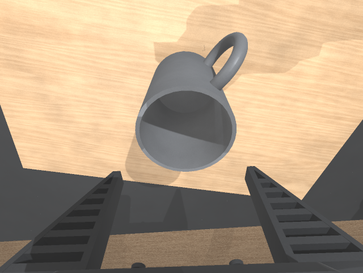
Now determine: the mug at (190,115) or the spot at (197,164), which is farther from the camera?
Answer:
The mug at (190,115).
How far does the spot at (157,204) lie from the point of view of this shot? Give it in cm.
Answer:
~35.1 cm.
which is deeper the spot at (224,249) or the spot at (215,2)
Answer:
The spot at (224,249).
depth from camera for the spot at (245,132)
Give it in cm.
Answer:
~26.5 cm.
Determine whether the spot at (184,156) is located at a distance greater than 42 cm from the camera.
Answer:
No.
